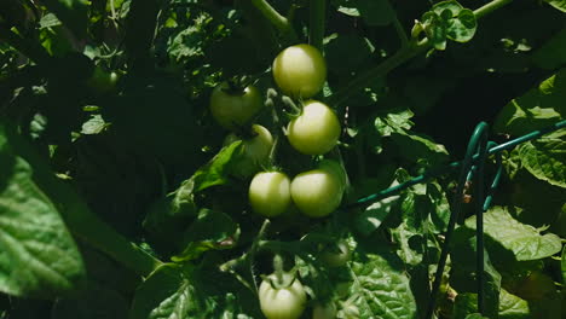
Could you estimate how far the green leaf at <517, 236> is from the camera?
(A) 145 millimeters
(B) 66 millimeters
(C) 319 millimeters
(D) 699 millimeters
(D) 699 millimeters
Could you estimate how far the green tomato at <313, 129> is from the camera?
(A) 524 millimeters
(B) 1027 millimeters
(A) 524 millimeters
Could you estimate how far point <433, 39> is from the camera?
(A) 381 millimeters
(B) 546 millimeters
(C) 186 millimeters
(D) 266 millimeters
(B) 546 millimeters
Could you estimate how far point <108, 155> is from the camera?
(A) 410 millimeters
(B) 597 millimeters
(B) 597 millimeters
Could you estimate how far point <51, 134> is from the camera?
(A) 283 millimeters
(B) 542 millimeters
(B) 542 millimeters
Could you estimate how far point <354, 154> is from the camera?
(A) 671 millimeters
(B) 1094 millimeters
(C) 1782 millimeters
(A) 671 millimeters
